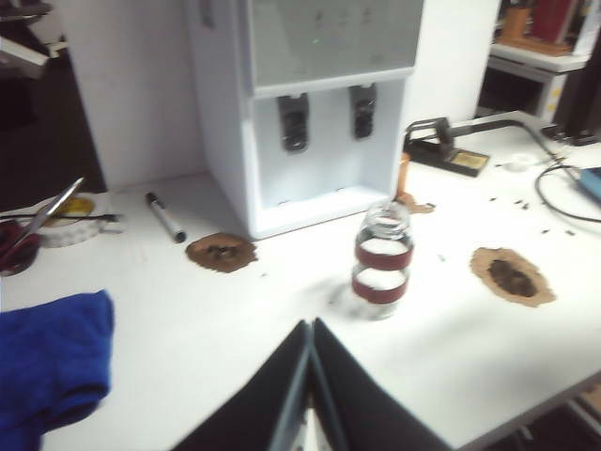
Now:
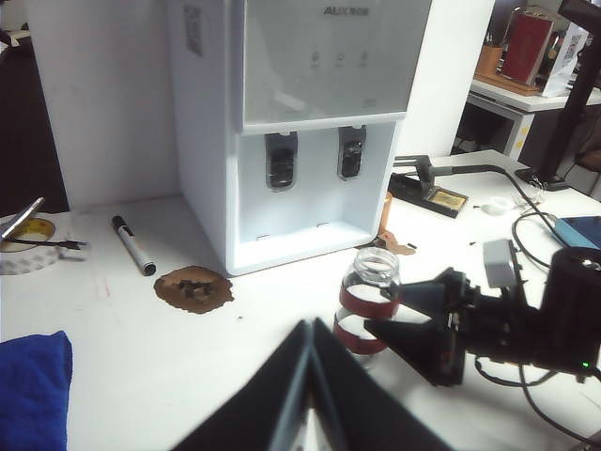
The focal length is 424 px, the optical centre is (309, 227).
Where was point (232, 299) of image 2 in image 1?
[256, 259]
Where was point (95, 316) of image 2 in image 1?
[133, 278]
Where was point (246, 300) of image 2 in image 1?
[269, 260]
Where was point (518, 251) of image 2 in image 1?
[541, 204]
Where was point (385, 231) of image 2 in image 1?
[404, 193]
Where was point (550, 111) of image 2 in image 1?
[582, 70]
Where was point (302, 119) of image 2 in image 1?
[311, 80]
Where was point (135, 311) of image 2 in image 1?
[169, 272]
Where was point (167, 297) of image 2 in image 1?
[197, 260]
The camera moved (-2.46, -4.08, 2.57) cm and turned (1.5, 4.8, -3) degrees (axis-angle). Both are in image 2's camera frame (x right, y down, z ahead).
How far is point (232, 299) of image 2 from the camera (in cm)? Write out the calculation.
Match in image 1: (256, 259)
Lens distortion: small
With the camera's turn undone = (256, 259) rotated by (-1.5, -4.8, 3) degrees = (217, 267)
Parallax in y = 267 - 299 = -32 px
Pixels from centre = 267 - 227 = 40 px
Depth = (focal length * move down - pixels from centre * move ahead) / parallax = (424 * (-4.08) - 40 * 2.57) / (-32) = (-1729.92 - 102.8) / (-32) = -1832.72 / (-32) = 57.3 cm
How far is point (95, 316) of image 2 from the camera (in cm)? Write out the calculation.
Match in image 1: (133, 278)
Lens distortion: small
With the camera's turn undone = (133, 278) rotated by (-1.5, -4.8, 3) degrees = (86, 281)
Parallax in y = 281 - 316 = -35 px
Pixels from centre = 281 - 227 = 54 px
Depth = (focal length * move down - pixels from centre * move ahead) / parallax = (424 * (-4.08) - 54 * 2.57) / (-35) = (-1729.92 - 138.78) / (-35) = -1868.7 / (-35) = 53.4 cm
